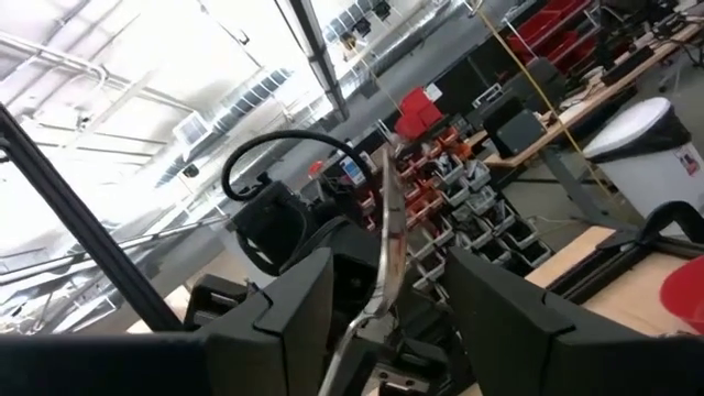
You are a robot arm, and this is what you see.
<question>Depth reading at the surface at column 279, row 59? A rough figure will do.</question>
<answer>391 centimeters</answer>
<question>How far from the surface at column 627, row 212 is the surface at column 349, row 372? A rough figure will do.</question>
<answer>263 centimeters</answer>
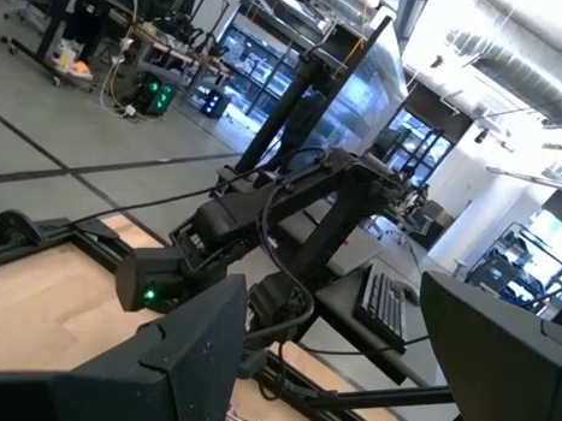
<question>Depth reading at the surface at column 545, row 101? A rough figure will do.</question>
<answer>380 centimeters</answer>
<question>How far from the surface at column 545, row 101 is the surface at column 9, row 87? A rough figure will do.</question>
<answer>486 centimeters</answer>
